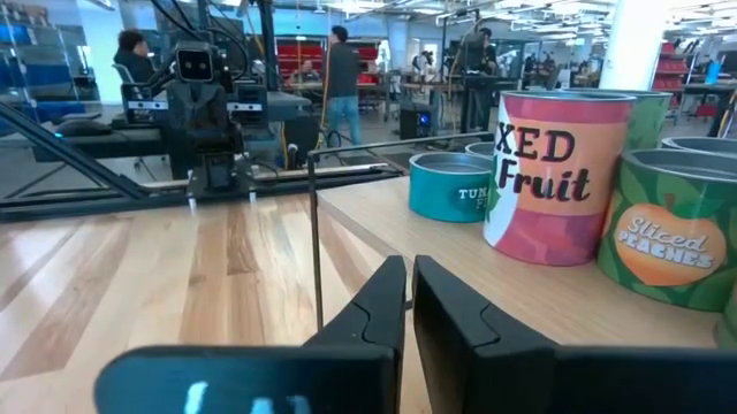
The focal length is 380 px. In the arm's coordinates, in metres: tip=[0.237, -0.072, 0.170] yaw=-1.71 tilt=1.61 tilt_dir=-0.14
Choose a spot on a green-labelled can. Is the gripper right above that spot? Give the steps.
Green-labelled can: pixel (449, 174)
Going straight down, the gripper lands: below the image
Offset right in the image ≈ 0.037 m
Offset up in the image ≈ 0.132 m
Image right, in the arm's axes = (cos(yaw), sin(yaw)) = (cos(-1.71), sin(-1.71)) = (-0.139, -0.990)
Image up, in the arm's axes = (-sin(yaw), cos(yaw)) = (0.990, -0.139)
Move = offset right * image right + offset up * image up = 0.037 * (-0.139, -0.990) + 0.132 * (0.990, -0.139) = (0.126, -0.055) m
New position = tip + move = (0.237, -0.072) + (0.126, -0.055) = (0.363, -0.127) m
Distance to move = sqrt(0.126^2 + (-0.055)^2) = 0.137 m
Lined up (within 0.02 m)? 0.137 >= 0.02, so no
